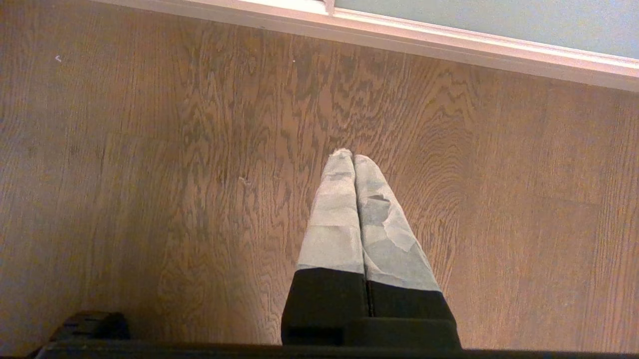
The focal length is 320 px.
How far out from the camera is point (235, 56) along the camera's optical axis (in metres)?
0.583

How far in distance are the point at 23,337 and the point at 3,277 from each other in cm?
11.6

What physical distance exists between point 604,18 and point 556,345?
0.592 metres

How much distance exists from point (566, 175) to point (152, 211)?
80.2 centimetres

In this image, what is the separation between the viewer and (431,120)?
607mm

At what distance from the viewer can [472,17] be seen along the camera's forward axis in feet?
1.543

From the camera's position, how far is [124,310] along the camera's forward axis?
0.587 metres

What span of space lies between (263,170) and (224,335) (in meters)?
0.317

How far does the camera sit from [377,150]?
603 mm

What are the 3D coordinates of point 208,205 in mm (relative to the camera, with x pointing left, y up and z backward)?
(209, -44, -590)

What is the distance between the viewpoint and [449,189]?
618mm

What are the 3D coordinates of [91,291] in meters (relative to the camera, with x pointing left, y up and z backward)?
(0.424, -0.202, -0.584)

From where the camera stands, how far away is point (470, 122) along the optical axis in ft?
2.007

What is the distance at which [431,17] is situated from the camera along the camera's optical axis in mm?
485

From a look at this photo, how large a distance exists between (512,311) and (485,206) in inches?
8.80

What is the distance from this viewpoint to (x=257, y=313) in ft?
1.971

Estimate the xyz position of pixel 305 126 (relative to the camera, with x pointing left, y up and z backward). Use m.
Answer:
(0.031, 0.102, -0.594)

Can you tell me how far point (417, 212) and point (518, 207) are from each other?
20.5 cm
